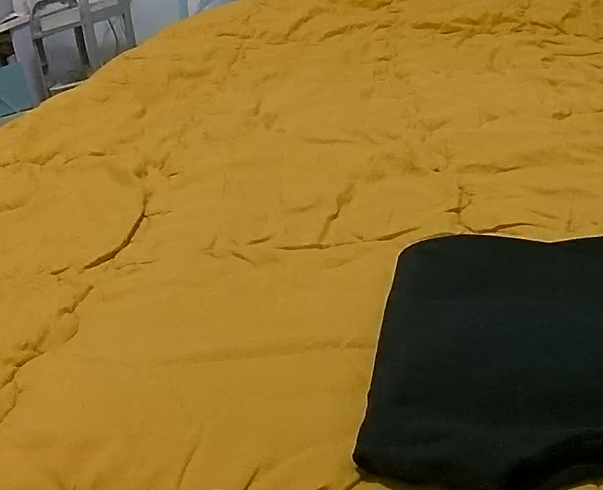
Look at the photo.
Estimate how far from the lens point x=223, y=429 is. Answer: Close to 30.1 centimetres.
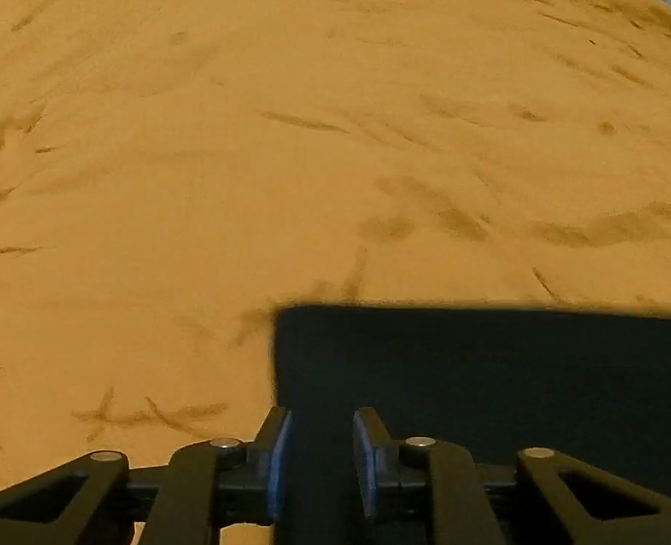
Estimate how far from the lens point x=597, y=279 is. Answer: Close to 32.3 centimetres.
